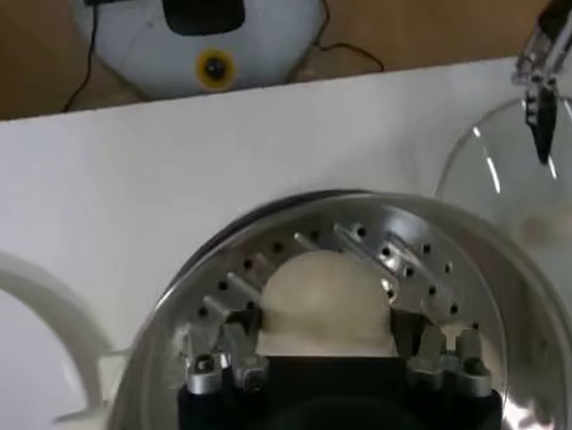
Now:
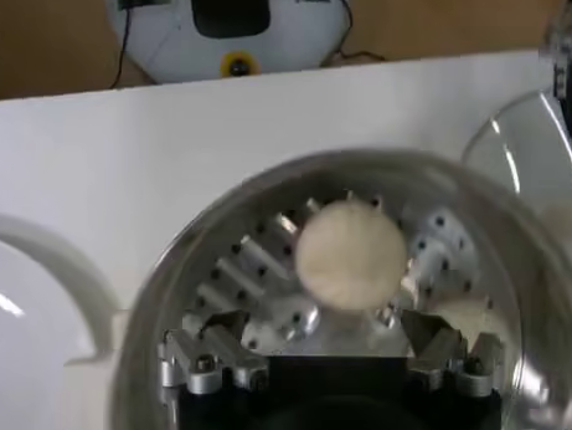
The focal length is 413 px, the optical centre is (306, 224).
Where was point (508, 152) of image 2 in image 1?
[488, 157]
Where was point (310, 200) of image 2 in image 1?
[297, 234]
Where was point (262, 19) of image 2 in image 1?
[236, 15]
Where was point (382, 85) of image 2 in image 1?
[363, 98]
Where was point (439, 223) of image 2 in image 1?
[426, 250]
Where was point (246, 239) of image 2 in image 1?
[232, 276]
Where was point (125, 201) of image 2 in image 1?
[106, 227]
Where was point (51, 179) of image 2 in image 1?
[26, 208]
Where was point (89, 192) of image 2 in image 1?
[68, 219]
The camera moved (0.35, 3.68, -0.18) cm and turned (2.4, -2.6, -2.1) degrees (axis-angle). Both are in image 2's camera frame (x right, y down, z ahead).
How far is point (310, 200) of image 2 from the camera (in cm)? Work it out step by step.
Match in image 1: (297, 234)
Lens distortion: small
With the camera's turn undone = (297, 234) rotated by (-2.4, 2.6, 2.1) degrees = (315, 251)
Disparity in y = 251 − 200 = 51 px
Pixels from centre = 251 − 224 = 27 px
Depth = (focal length × move down − pixels from centre × move ahead) ÷ disparity = (413 × 3.68 − 27 × (-0.18)) ÷ 51 = (1519.84 − (-4.86)) ÷ 51 = 1524.7 ÷ 51 = 29.9 cm
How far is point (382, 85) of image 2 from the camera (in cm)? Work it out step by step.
Match in image 1: (363, 98)
Lens distortion: small
With the camera's turn undone = (363, 98) rotated by (-2.4, 2.6, 2.1) degrees = (386, 118)
Disparity in y = 118 − 85 = 33 px
Pixels from centre = 118 − 224 = -106 px
Depth = (focal length × move down − pixels from centre × move ahead) ÷ disparity = (413 × 3.68 − (-106) × (-0.18)) ÷ 33 = (1519.84 − 19.08) ÷ 33 = 1500.76 ÷ 33 = 45.5 cm
